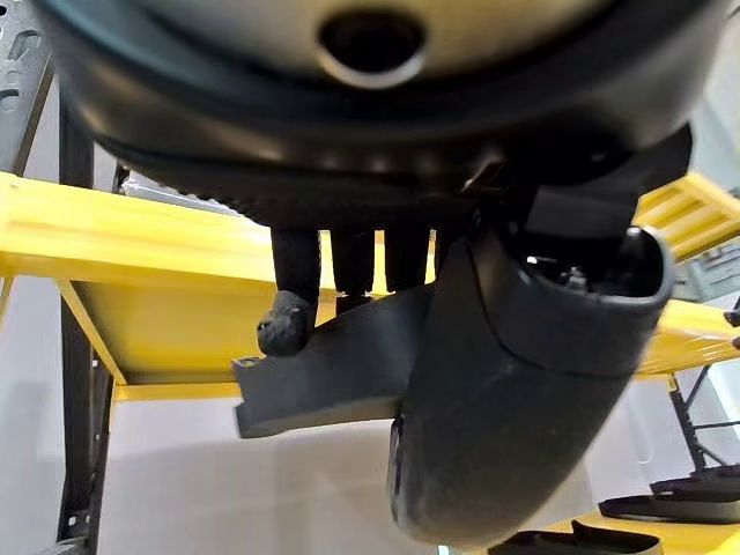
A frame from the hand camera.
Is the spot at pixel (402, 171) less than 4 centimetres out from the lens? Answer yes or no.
No.
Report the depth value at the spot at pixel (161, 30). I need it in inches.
Approximately 1.8 inches.
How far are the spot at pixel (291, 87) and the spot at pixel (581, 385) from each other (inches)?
Approximately 3.0 inches.
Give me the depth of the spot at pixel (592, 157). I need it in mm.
Approximately 61 millimetres.
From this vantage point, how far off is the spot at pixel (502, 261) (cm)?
Approximately 6.9 centimetres.
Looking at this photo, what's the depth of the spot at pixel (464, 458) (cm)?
Approximately 8.5 centimetres.
